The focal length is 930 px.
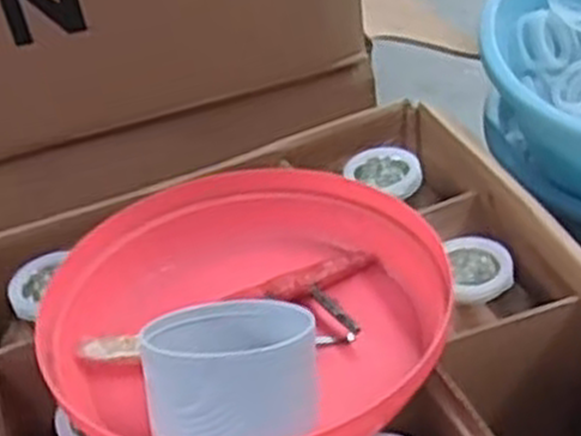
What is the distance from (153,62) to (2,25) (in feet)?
0.361

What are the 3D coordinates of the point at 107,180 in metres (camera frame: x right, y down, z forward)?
(-0.146, -0.030, 0.779)

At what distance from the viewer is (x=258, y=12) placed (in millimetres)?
748

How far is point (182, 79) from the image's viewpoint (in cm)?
75.4

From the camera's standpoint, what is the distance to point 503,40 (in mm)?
861

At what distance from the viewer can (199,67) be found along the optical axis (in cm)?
75.4

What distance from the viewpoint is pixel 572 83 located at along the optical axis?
2.865 ft

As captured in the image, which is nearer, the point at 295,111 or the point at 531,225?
the point at 531,225

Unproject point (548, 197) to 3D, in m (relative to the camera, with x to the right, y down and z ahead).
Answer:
(0.236, -0.020, 0.836)

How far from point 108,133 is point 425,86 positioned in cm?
95.7

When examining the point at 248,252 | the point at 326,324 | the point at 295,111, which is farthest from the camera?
the point at 295,111

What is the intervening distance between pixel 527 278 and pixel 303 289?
0.168 meters

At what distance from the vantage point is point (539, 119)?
79.5 cm

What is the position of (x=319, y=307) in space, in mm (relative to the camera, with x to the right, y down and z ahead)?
(18, 54, 568)

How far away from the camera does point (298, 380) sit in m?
0.481

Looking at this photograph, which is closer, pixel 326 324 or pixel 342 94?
pixel 326 324

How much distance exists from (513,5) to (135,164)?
1.260 feet

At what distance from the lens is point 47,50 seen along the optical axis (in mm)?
705

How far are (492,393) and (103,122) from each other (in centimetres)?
36.6

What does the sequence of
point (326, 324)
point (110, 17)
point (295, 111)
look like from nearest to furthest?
point (326, 324)
point (110, 17)
point (295, 111)

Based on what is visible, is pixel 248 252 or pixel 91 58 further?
pixel 91 58

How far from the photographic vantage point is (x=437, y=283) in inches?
21.52

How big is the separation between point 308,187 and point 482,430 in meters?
0.201
